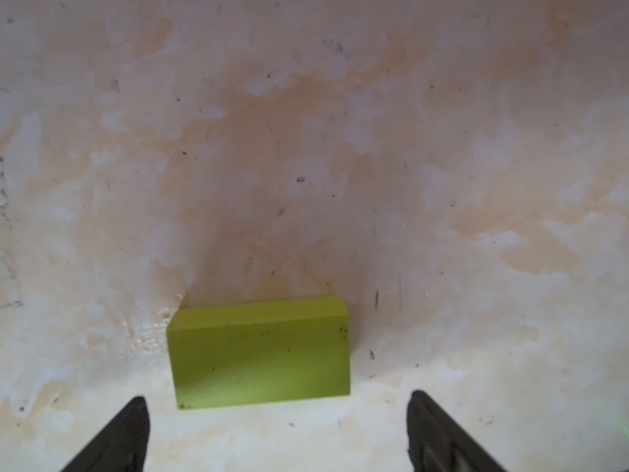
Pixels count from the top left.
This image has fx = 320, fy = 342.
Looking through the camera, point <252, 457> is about 13 centimeters away.
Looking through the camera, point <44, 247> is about 10 centimeters away.
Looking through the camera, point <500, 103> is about 11 centimeters away.
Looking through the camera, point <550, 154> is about 12 centimeters away.
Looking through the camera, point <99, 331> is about 11 centimeters away.
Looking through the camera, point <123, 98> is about 9 centimeters away.
